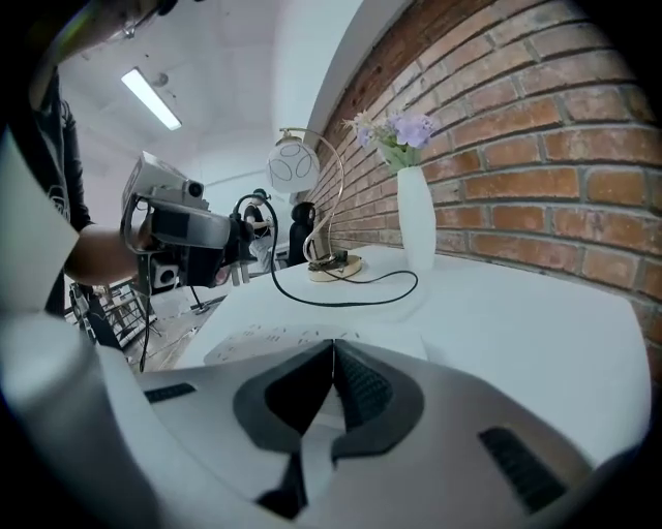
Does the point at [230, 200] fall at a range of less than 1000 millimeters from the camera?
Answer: Nope.
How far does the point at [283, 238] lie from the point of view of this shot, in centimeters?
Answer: Looks like 274.5 centimeters.
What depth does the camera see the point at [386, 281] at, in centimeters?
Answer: Close to 30.6 centimeters.
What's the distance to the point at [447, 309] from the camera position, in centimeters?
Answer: 17.6 centimeters.
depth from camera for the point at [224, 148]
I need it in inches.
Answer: 83.5 inches, roughly.
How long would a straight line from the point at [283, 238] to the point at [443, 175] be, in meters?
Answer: Just about 2.717 meters.
